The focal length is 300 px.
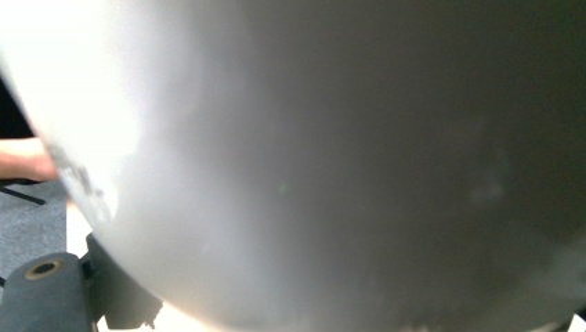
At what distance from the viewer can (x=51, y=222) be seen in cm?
129.3

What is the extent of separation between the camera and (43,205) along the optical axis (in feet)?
4.506

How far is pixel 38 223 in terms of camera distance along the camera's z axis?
1.285 m

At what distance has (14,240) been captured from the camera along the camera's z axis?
121.9 cm

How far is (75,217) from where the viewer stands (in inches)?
14.34
